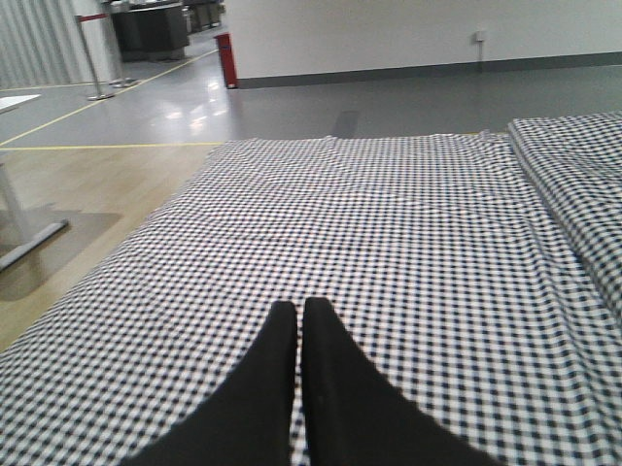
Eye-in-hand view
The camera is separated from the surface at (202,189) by 141.7 cm.
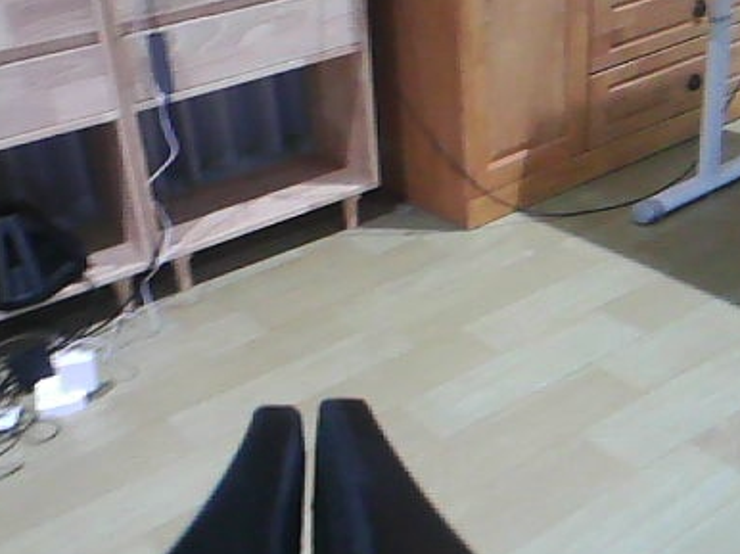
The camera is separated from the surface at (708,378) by 167.9 cm.
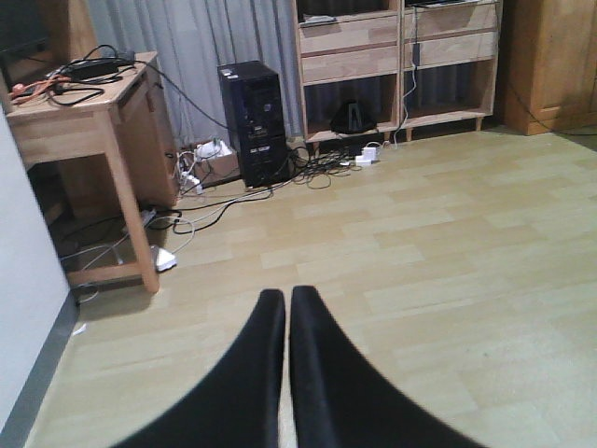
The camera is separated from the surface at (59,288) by 155.1 cm.
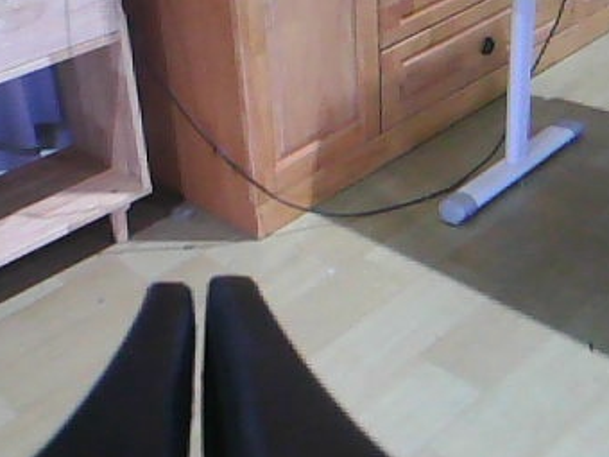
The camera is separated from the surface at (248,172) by 172.9 cm.
